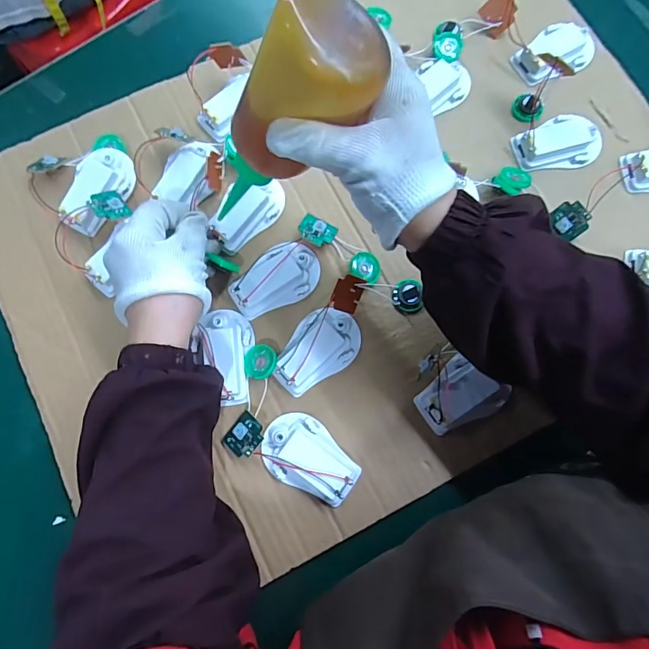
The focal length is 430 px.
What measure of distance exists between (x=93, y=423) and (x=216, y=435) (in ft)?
0.308

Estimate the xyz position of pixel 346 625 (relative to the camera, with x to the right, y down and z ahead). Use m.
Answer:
(0.012, 0.165, 0.238)

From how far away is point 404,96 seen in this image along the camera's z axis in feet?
0.762

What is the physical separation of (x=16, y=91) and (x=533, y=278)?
1.632 feet

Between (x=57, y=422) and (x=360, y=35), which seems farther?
(x=57, y=422)

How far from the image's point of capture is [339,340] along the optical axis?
1.170 feet

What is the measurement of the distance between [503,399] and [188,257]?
274 mm

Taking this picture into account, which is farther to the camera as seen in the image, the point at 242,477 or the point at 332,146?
the point at 242,477

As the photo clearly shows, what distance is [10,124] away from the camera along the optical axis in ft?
1.391

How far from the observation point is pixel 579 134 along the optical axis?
0.387m

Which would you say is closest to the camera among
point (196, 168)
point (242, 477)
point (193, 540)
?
point (193, 540)

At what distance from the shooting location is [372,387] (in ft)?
1.187

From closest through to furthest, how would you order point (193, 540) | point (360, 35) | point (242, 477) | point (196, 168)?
point (360, 35), point (193, 540), point (242, 477), point (196, 168)

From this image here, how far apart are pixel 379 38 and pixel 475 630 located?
0.294 m

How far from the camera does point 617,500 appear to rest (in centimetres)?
24.5

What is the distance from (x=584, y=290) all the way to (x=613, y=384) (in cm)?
5.5

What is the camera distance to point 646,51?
1.414 feet

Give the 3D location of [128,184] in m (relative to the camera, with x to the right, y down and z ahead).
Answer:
(-0.178, -0.127, 0.389)

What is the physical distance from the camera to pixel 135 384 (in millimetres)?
281

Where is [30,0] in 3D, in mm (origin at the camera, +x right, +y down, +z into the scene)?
(-448, -495, 652)

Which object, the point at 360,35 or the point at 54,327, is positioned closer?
the point at 360,35

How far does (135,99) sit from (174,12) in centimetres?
10.5

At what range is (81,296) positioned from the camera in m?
0.381
